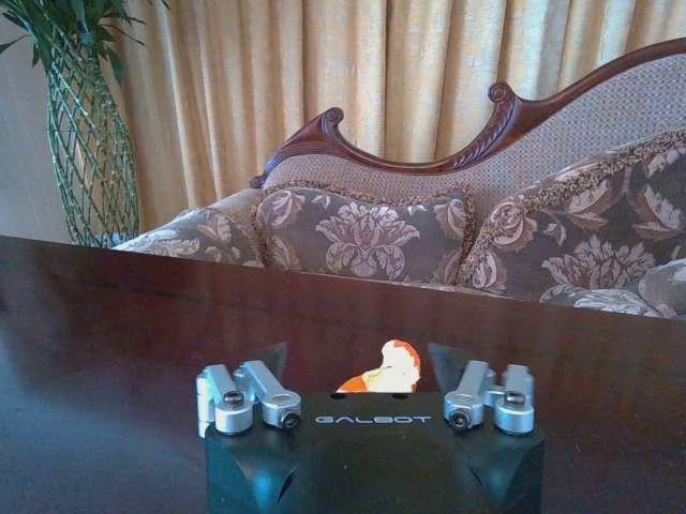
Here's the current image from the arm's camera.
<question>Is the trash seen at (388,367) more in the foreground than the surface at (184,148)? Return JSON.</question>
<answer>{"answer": true}</answer>
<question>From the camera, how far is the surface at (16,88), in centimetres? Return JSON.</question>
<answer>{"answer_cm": 217.6}</answer>
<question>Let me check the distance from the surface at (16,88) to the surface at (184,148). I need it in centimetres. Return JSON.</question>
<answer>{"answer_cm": 90.2}</answer>
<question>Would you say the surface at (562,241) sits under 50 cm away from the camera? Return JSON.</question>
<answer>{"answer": false}</answer>
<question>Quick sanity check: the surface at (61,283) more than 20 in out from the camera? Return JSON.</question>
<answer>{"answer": false}</answer>
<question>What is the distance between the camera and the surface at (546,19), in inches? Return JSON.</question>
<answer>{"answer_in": 63.0}</answer>
